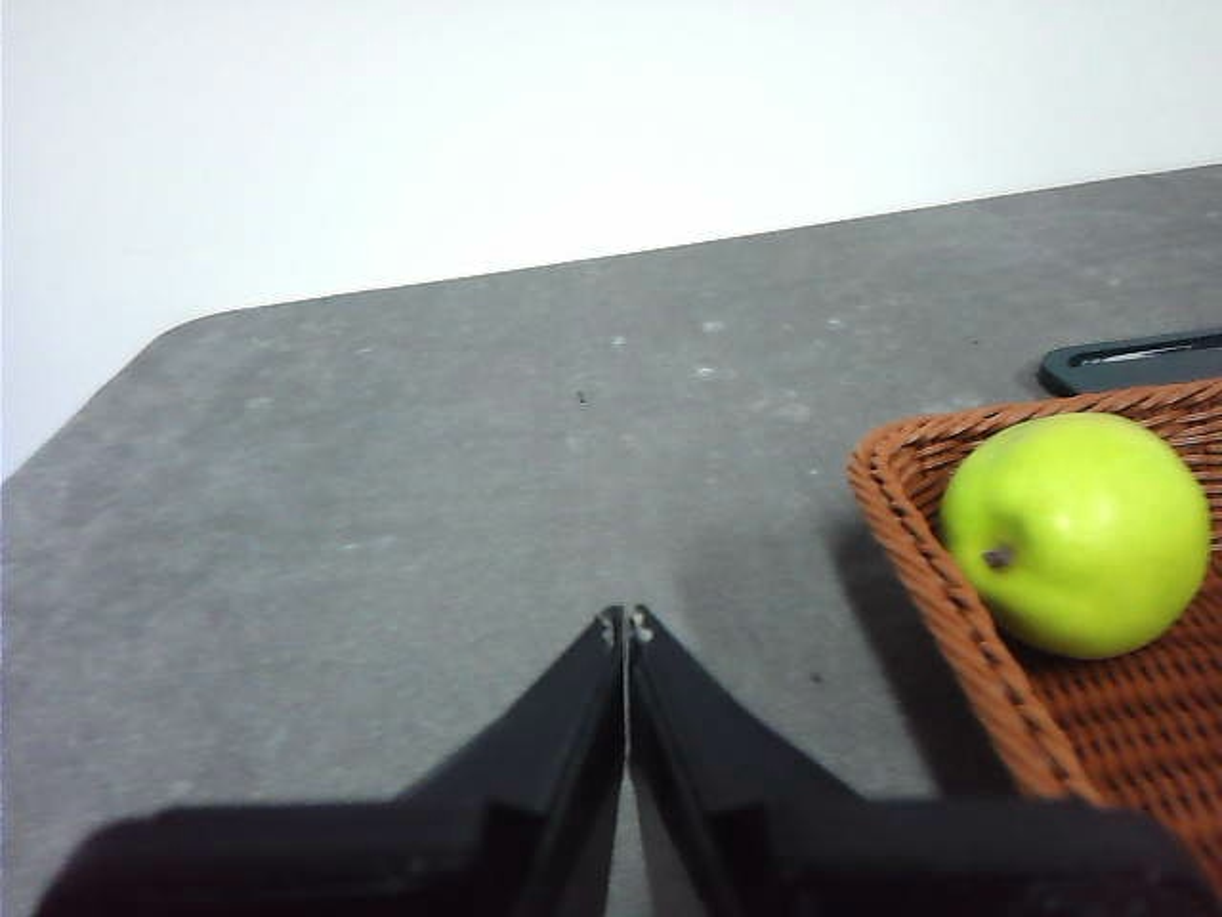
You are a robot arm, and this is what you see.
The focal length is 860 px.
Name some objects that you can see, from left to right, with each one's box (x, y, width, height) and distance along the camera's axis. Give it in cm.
- brown woven basket: [850, 378, 372, 514], 24.7 cm
- green apple: [941, 413, 270, 246], 23.4 cm

